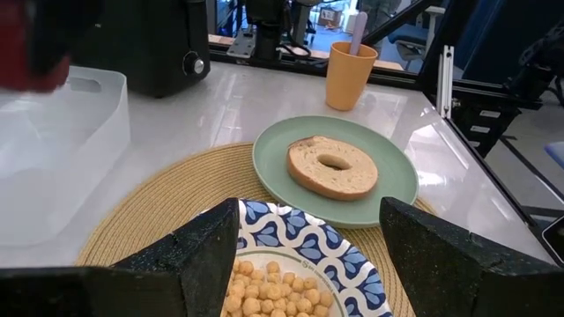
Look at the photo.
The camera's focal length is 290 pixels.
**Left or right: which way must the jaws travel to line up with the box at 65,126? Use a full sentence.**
Horizontally, the box at 65,126 is offset from the gripper to the left.

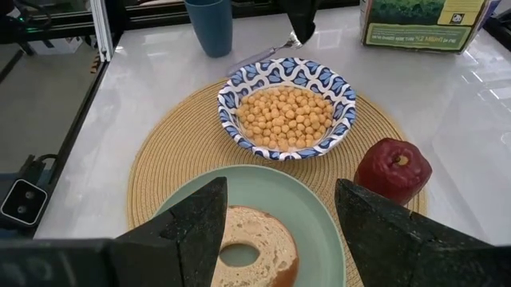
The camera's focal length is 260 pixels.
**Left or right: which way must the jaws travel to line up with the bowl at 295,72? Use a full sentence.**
Horizontally, the bowl at 295,72 is offset from the gripper to the right.

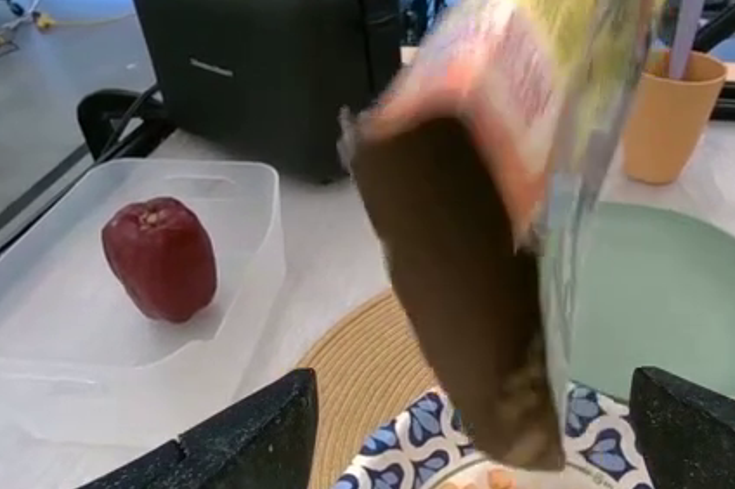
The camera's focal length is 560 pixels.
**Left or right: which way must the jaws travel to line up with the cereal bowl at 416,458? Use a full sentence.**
Horizontally, the cereal bowl at 416,458 is offset from the gripper to the left.

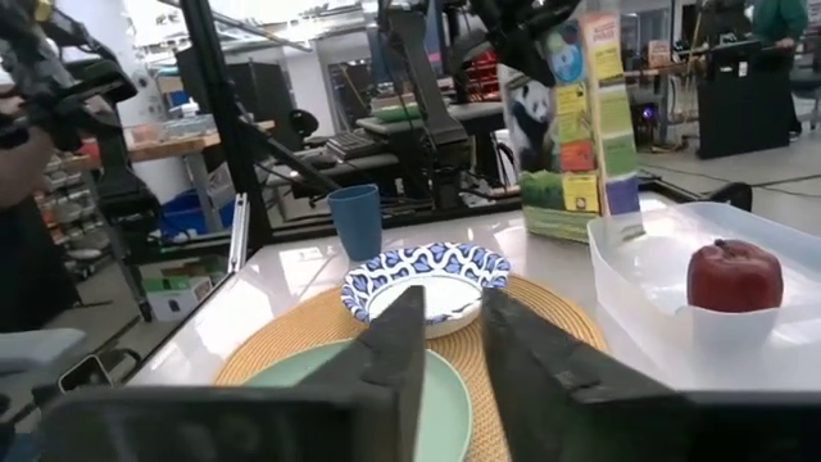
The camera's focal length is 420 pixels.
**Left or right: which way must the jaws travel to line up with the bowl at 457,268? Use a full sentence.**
Horizontally, the bowl at 457,268 is offset from the gripper to the right.

